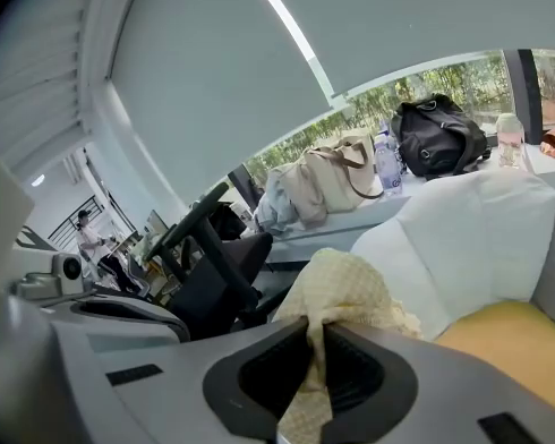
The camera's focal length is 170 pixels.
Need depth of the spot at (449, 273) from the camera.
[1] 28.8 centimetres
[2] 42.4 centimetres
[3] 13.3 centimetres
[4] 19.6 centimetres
1
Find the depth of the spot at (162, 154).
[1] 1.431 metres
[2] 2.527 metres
1
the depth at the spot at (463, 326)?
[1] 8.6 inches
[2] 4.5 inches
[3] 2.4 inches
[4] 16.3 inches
1
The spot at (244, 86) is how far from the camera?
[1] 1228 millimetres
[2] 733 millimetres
2
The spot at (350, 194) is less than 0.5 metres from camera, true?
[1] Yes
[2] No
2
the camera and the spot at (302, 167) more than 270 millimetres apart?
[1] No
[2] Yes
2
